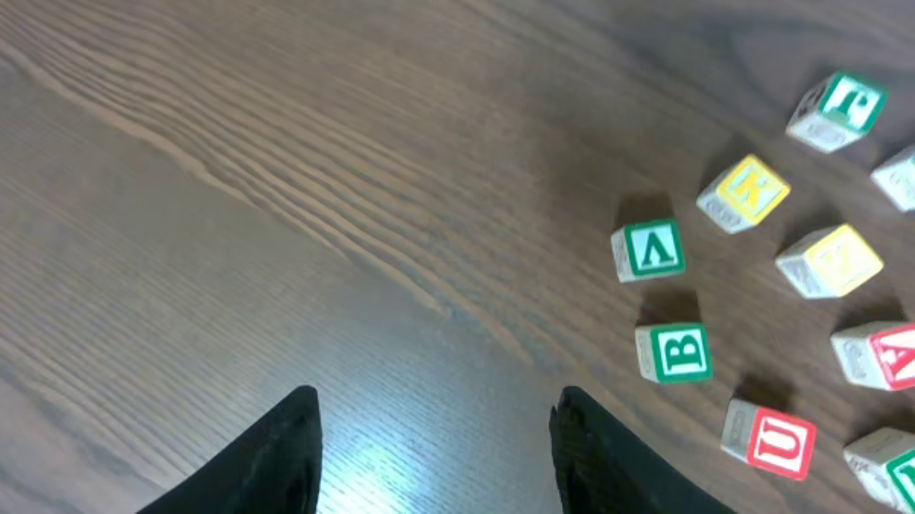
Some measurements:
shift to point the fingers at the cube located at 839,110 (millimeters):
right: 235 and up: 16
TCP advance needed to reach the yellow block located at 754,189 (millimeters):
194
left/right shift for the yellow block located at 754,189 (millimeters):
right: 184
forward gap from fingertips along the tool axis to the cube located at 839,110 (millimeters):
216
